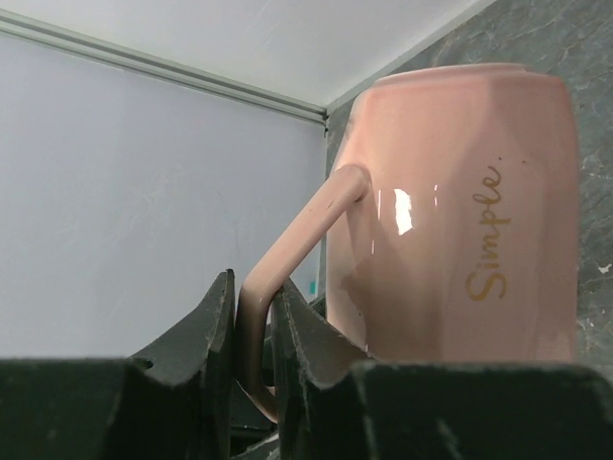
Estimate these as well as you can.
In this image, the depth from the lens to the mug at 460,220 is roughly 0.119 m.
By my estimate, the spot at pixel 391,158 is 0.127 m from the camera.
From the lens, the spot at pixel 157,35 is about 0.740 m away.
